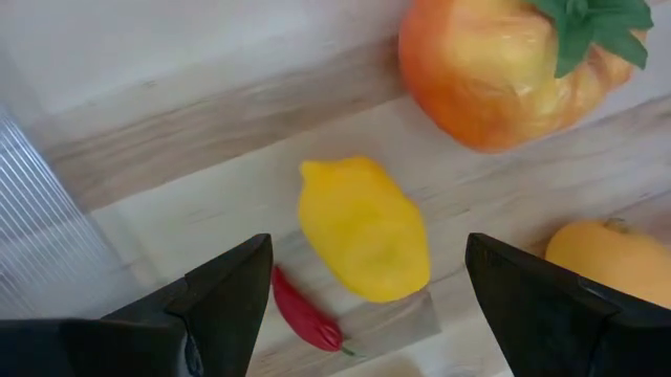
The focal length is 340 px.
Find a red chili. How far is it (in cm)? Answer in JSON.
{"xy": [316, 328], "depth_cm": 17.2}
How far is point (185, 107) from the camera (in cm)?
14.8
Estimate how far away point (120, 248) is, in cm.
15.9
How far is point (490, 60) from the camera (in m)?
0.100
